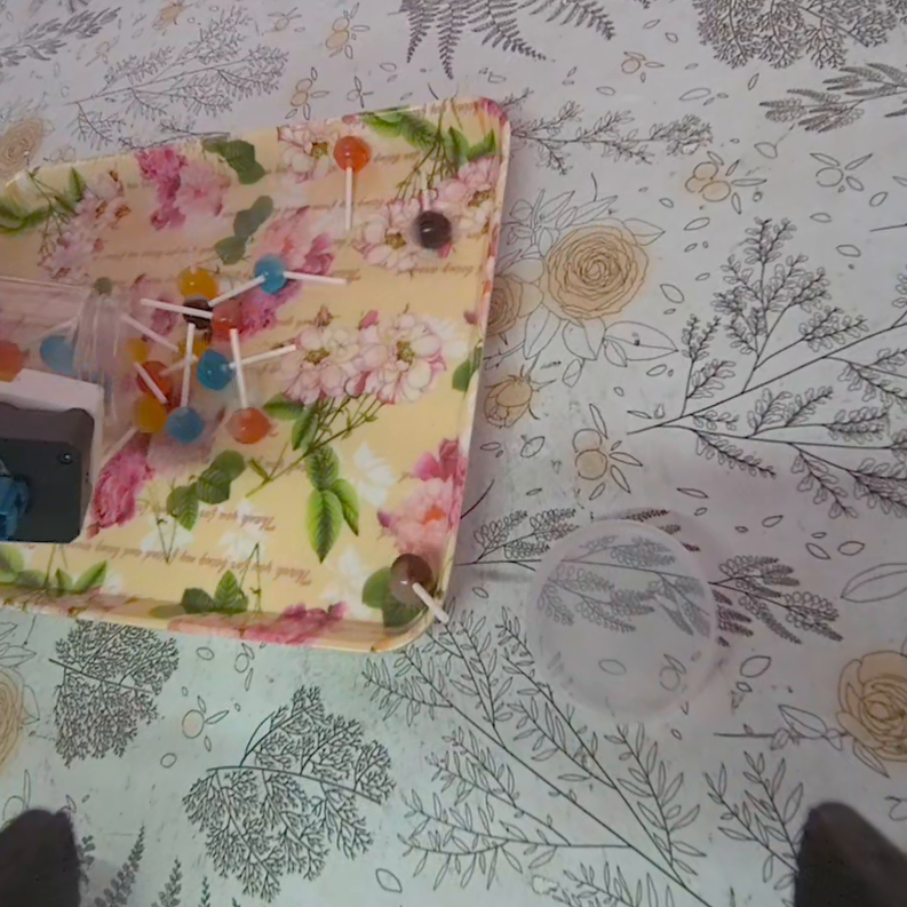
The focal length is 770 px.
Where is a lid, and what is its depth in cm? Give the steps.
Position in the image: (621, 622)
Edge pixels: (528, 618), (715, 618)
Size in the image = 715 − 528 = 187 px
Actual size ≈ 5.6 cm
Depth = focal length × actual size ÷ size in the image = 770 × 5.6 ÷ 187 = 23.1 cm
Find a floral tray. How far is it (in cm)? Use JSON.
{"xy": [248, 541], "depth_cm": 29.2}
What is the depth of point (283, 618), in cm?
27.4
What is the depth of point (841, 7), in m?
0.297
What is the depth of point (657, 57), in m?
0.319
